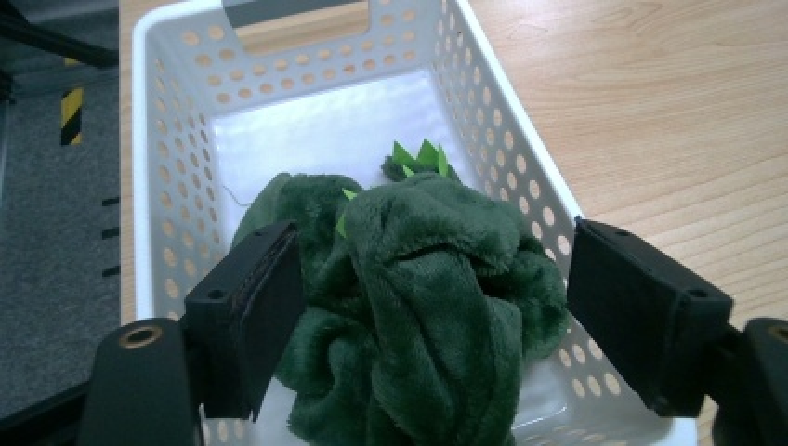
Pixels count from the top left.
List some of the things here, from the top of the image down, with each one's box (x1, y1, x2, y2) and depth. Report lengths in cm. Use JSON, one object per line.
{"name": "white plastic basket", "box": [134, 0, 695, 446], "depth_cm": 26.9}
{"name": "green plush toy", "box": [234, 143, 567, 446], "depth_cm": 13.0}

